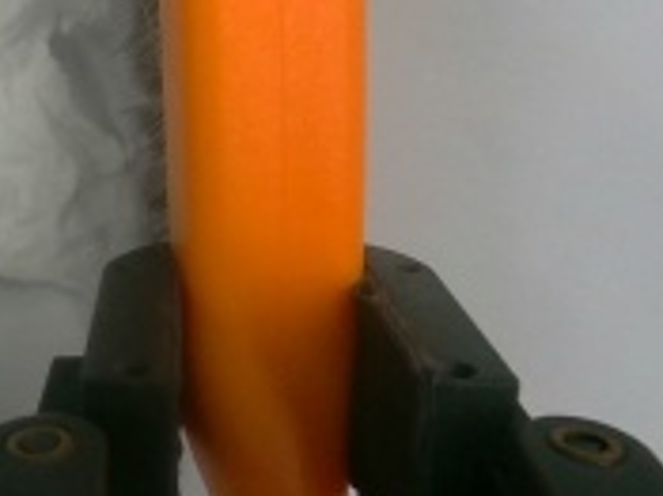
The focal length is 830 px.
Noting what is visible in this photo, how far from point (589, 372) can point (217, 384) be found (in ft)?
0.381

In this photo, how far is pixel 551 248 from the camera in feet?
0.614

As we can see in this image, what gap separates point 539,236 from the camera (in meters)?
0.186

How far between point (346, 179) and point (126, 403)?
3.6cm

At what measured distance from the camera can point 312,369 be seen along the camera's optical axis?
96 mm

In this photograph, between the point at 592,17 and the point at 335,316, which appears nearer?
the point at 335,316

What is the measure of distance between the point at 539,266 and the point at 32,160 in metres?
0.109

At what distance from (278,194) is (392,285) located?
0.017 m

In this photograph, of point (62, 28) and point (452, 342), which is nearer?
point (452, 342)

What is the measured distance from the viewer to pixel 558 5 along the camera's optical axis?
0.625ft

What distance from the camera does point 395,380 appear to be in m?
0.084

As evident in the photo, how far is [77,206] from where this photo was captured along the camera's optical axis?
156 millimetres

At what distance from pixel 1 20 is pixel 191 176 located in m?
0.087

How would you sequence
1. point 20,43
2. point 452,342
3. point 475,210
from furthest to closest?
point 475,210 > point 20,43 > point 452,342

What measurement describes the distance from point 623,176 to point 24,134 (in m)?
0.128

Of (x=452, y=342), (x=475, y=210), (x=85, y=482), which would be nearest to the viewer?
(x=85, y=482)

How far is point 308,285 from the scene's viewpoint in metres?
0.094

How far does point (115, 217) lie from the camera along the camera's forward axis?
158 millimetres

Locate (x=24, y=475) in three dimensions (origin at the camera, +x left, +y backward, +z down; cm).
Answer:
(2.5, -6.3, 1.8)

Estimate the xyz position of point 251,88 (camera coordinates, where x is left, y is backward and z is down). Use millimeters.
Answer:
(9, -89, -17)

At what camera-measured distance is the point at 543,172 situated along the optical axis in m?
0.187

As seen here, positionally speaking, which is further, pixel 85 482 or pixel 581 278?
pixel 581 278

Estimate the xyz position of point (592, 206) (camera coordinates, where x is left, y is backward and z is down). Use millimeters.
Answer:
(-55, -191, -9)
